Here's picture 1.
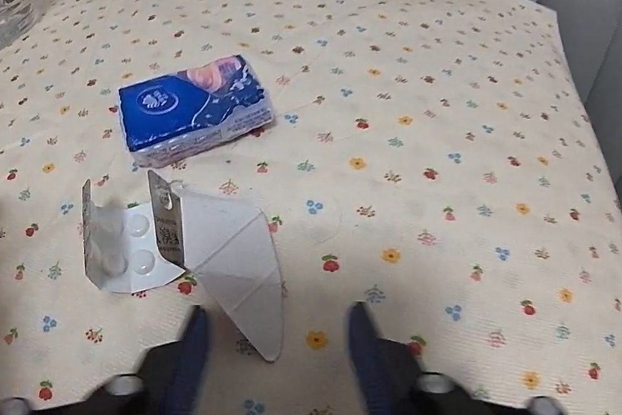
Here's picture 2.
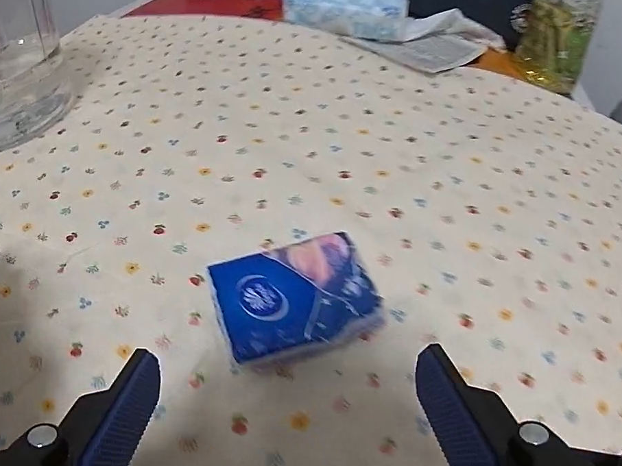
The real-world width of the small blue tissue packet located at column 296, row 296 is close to 73 mm.
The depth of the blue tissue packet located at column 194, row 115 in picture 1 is 176 mm.
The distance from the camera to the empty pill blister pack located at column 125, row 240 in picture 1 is 156 mm.
